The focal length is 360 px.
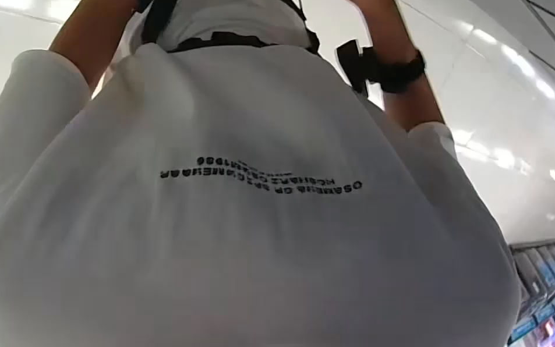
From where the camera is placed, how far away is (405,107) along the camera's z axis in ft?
1.31

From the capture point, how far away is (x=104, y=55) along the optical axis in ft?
1.17

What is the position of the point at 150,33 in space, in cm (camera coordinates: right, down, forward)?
(-15.2, -17.0, 39.3)

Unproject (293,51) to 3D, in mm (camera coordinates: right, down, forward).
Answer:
(20, -129, 371)

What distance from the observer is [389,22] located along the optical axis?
0.34 m

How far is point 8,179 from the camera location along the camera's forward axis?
0.640ft

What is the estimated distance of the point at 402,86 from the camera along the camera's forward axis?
385mm

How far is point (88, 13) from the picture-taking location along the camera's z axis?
33.1cm

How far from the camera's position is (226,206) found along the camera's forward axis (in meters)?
0.21

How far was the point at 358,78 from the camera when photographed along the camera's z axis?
42.0 centimetres

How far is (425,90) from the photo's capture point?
40.0 cm
